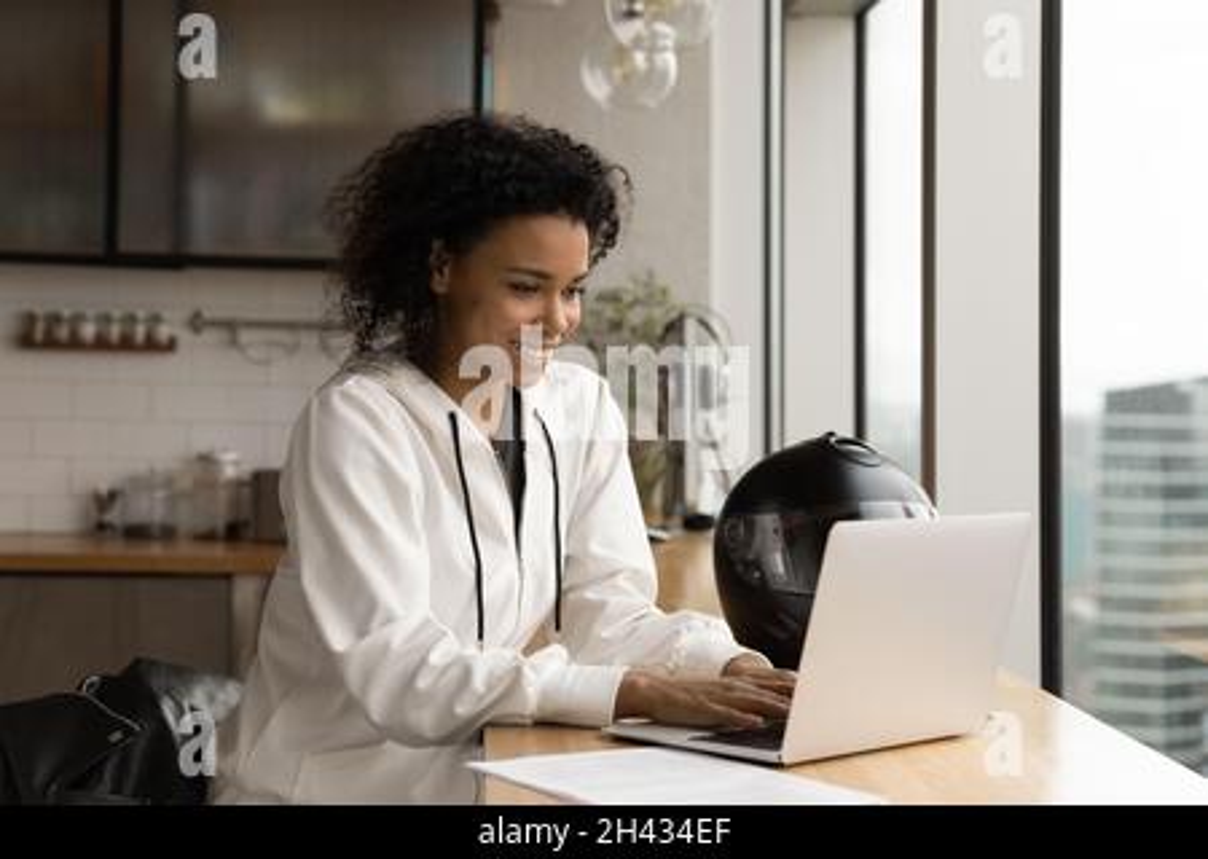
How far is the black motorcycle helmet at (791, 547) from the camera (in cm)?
202.5
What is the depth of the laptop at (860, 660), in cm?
158.9
